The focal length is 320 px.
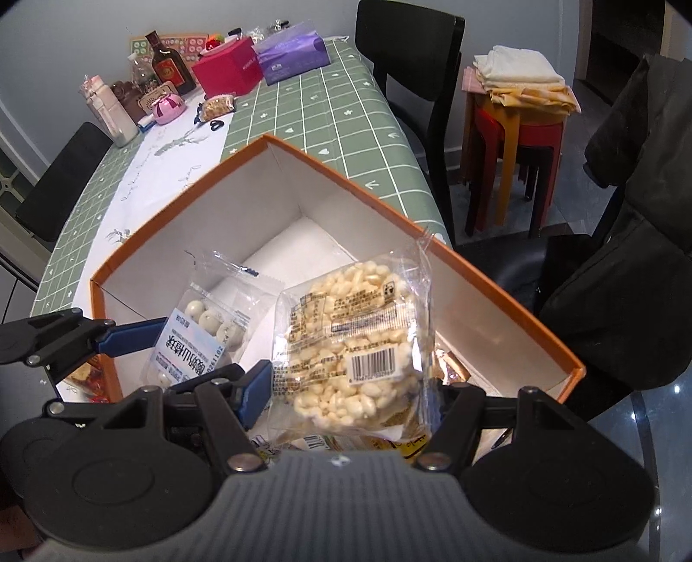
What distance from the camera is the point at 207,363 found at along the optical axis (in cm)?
16.6

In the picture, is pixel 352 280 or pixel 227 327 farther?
pixel 227 327

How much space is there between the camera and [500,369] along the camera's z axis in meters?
0.175

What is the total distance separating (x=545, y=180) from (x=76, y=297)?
4.007 feet

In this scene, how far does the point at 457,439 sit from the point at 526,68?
36.93 inches

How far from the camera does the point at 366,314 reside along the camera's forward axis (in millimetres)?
118

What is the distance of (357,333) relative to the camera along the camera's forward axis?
117 mm

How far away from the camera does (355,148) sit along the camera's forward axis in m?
0.400

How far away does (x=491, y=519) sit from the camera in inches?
1.51

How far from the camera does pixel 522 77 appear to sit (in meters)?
0.588

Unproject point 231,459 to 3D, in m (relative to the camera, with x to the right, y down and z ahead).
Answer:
(-0.021, 0.033, 0.055)

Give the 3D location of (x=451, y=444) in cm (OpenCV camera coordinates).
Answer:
(2.4, 3.3, 6.1)

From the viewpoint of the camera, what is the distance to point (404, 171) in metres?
0.358

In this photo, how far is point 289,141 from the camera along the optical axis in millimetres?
451

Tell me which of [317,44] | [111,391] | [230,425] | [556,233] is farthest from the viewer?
[556,233]

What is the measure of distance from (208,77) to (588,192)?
1.524m

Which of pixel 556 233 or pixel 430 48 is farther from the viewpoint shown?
pixel 556 233

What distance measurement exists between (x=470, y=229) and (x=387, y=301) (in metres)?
1.101

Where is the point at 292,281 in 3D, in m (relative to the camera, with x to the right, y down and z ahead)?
(-0.047, -0.009, 0.313)

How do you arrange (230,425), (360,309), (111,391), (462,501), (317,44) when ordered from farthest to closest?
1. (317,44)
2. (111,391)
3. (360,309)
4. (230,425)
5. (462,501)

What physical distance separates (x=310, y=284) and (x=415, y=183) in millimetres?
252

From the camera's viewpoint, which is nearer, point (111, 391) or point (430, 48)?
point (111, 391)

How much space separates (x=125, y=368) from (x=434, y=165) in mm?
646
